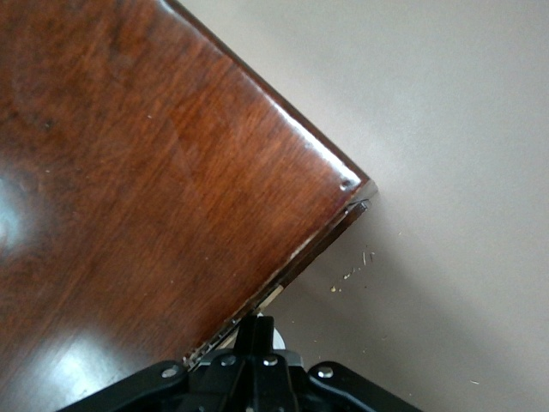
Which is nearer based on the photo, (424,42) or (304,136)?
(304,136)

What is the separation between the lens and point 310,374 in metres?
0.106

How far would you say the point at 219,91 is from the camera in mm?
115

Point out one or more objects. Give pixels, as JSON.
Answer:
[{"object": "drawer", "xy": [271, 298]}]

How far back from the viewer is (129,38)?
0.407ft

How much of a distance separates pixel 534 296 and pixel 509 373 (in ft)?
0.230

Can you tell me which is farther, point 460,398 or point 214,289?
point 460,398

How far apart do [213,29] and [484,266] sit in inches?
13.49

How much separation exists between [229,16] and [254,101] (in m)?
0.278

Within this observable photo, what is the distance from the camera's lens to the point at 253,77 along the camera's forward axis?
111 millimetres

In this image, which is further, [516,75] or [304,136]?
[516,75]

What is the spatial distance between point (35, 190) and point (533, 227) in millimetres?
340

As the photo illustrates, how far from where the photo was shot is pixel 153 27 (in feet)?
0.396

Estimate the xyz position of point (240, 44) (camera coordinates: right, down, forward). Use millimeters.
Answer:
(-37, -166, 333)

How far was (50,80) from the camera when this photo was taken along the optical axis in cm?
13.6

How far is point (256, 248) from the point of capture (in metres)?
0.114

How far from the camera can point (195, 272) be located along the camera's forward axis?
12.2cm

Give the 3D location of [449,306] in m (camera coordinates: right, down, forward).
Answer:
(0.152, 0.086, 0.291)
